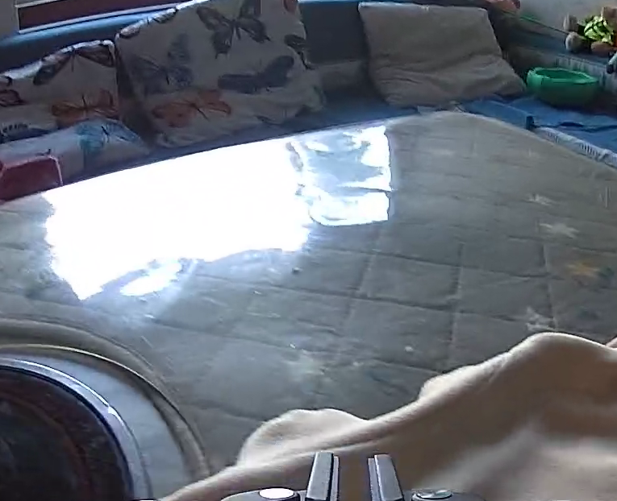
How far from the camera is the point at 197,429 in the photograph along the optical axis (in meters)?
0.242

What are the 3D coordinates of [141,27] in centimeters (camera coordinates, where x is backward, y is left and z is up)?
(-170.6, 51.0, 68.6)

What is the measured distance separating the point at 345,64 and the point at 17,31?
1154 mm

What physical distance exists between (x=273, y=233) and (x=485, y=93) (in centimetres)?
193.2

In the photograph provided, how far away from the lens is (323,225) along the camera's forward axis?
1.358 feet

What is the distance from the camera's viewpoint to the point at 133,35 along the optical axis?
170.0 centimetres

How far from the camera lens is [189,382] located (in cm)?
26.9

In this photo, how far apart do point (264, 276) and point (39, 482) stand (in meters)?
0.180

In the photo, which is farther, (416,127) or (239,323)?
(416,127)

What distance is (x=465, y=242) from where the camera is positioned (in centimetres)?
39.0

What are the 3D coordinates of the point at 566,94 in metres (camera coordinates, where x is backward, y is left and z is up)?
(-2.005, -0.920, 0.590)

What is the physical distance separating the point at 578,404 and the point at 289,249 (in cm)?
21.3

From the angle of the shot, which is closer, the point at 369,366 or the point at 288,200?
the point at 369,366

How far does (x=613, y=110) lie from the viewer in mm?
1997

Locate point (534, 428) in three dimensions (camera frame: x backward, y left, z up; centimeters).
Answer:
(-21.0, -8.5, -6.6)

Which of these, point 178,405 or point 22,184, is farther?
point 22,184

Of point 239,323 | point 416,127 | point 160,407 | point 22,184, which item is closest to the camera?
point 160,407

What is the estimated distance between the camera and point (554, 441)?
0.206m

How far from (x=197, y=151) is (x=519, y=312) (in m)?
1.449

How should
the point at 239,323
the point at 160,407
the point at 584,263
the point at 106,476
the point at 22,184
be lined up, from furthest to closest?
the point at 22,184
the point at 584,263
the point at 239,323
the point at 160,407
the point at 106,476

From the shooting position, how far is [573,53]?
7.068 ft

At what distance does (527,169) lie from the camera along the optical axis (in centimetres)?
52.1

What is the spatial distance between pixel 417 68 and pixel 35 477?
7.014ft
